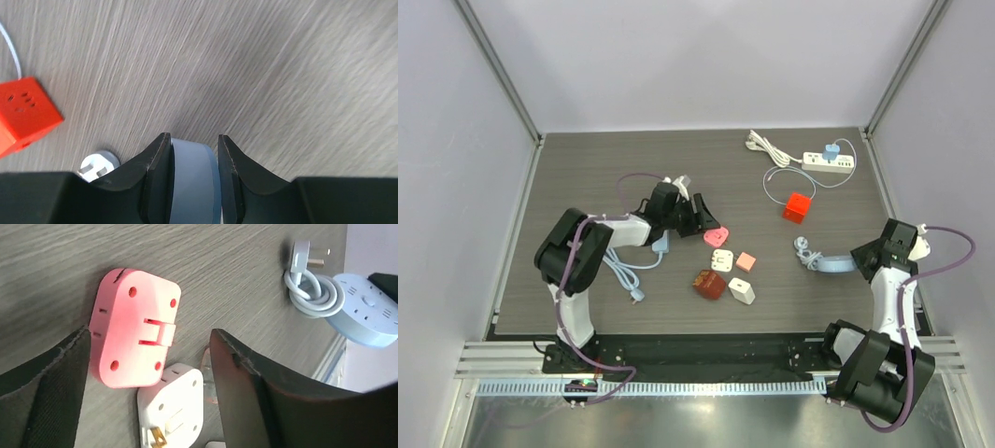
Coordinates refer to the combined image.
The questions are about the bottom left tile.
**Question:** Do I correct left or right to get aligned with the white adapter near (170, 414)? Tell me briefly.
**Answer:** Right, as far as I can tell.

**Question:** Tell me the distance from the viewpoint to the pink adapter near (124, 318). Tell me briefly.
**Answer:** Roughly 0.160m from the viewpoint.

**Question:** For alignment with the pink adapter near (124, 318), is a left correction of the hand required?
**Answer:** yes

